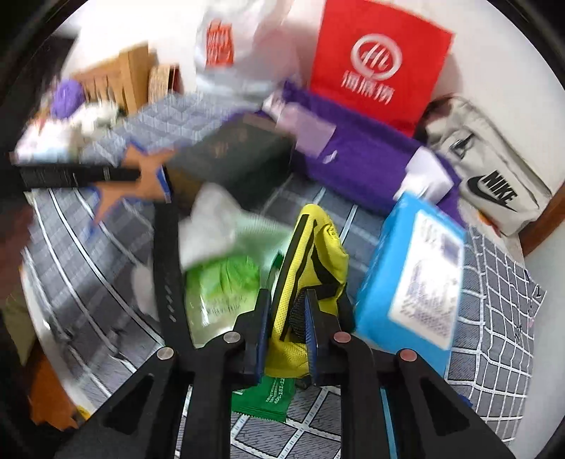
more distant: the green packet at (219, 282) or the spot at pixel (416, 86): the spot at pixel (416, 86)
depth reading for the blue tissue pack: 14 cm
